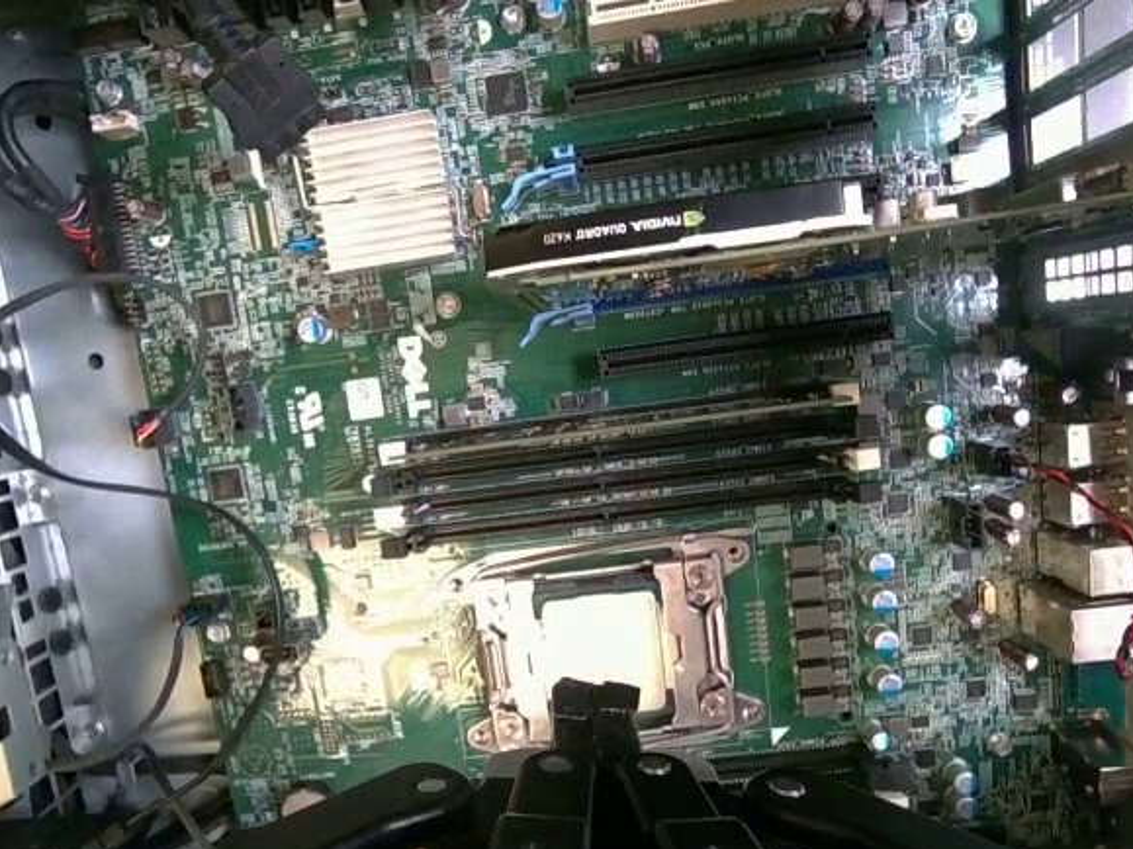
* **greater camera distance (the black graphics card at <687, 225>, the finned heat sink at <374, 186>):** finned heat sink
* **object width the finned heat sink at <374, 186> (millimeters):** 43
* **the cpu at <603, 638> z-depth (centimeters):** 25.9
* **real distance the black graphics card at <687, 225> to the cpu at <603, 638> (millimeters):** 139
